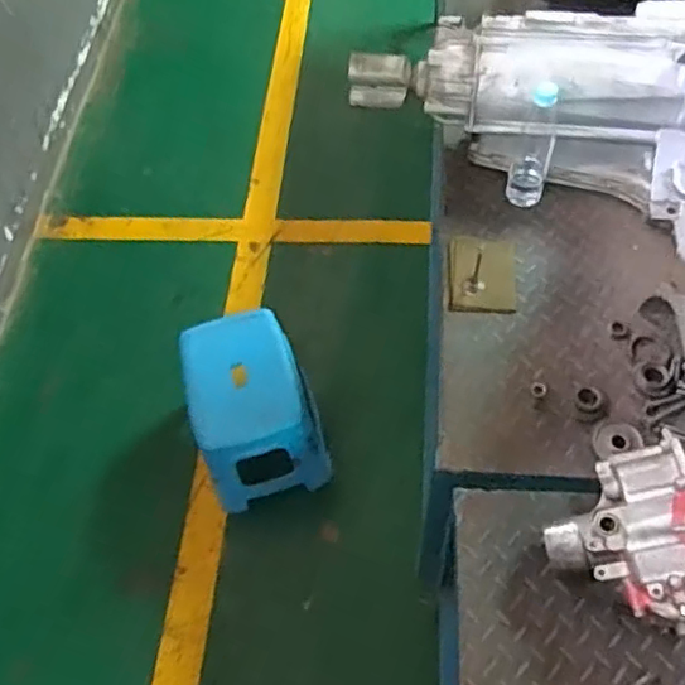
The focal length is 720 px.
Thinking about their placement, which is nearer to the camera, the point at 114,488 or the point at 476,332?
the point at 476,332

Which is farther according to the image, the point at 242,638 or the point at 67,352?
the point at 67,352

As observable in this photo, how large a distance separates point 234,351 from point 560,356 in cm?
71.2

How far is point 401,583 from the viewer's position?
4.999ft

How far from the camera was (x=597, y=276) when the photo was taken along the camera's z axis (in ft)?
3.829

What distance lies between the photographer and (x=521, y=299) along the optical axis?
1151 millimetres

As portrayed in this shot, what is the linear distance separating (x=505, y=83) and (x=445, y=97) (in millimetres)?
98

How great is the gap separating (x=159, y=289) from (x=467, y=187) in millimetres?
971

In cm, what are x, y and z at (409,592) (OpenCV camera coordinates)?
(14.0, 52.3, 151.3)

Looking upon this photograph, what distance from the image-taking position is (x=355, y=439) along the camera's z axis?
5.823ft

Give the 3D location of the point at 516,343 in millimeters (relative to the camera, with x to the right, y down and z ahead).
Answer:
(266, 2, 1104)

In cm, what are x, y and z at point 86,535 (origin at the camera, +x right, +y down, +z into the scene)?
(-59.5, 44.8, 168.2)

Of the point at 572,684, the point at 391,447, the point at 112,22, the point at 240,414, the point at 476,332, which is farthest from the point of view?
the point at 112,22

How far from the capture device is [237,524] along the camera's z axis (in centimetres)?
165.3

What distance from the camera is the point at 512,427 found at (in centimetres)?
102.7

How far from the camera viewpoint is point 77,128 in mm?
2268

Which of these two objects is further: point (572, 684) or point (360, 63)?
point (360, 63)

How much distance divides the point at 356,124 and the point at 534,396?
4.560 ft

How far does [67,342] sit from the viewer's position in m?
1.872

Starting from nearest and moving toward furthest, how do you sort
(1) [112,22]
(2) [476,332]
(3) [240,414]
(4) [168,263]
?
(2) [476,332]
(3) [240,414]
(4) [168,263]
(1) [112,22]

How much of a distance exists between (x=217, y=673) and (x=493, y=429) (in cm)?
88.4

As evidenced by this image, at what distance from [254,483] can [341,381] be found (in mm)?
403

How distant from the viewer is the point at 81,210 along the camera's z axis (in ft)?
7.144
